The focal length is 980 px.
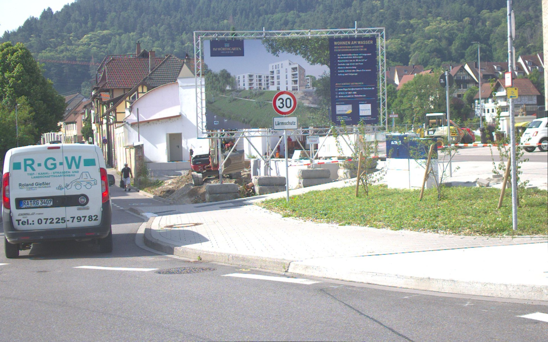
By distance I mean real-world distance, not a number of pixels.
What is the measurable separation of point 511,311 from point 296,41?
82.2 feet

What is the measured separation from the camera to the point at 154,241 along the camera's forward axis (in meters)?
17.3

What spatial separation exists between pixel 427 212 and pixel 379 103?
17583 millimetres

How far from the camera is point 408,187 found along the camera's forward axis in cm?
2287

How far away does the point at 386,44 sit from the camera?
33.7 metres

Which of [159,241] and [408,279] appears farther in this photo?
[159,241]

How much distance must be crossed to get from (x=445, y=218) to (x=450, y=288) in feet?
17.4

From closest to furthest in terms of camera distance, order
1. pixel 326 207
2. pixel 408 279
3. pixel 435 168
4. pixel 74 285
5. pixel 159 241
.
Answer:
pixel 408 279
pixel 74 285
pixel 159 241
pixel 326 207
pixel 435 168

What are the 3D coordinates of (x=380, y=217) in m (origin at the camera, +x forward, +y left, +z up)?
(16.22, -1.80, -0.82)

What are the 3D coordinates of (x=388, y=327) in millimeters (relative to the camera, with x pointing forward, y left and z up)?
(8433, -1007, -1373)

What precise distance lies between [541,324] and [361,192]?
1452 cm

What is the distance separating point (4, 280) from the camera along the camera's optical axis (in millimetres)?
12334

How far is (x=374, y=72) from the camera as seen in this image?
33.7 m

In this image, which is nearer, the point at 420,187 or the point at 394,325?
the point at 394,325

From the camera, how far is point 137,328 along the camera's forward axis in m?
8.46

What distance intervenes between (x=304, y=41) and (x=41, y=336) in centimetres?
2602

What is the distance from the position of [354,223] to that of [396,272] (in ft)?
17.1

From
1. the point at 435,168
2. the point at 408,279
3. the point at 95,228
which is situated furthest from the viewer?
the point at 435,168

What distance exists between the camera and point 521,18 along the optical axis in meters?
13.6

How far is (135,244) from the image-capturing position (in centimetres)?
1712

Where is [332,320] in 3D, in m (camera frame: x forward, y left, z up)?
(8.74, -0.54, -1.36)

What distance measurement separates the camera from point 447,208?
1661cm

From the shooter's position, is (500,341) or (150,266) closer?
(500,341)
